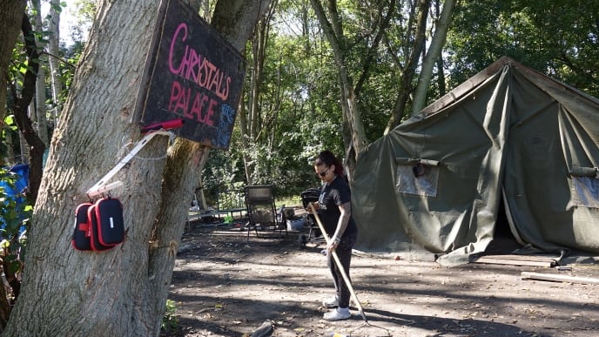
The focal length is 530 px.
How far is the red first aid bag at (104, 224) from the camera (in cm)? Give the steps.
Opposite edges: (106, 197), (106, 250)
Actual size ≈ 27.2 cm
Size in pixels = 250 - 197 = 53 px
Depth = focal length · actual size / size in pixels = 530 · 27.2 / 53 = 272.0 cm
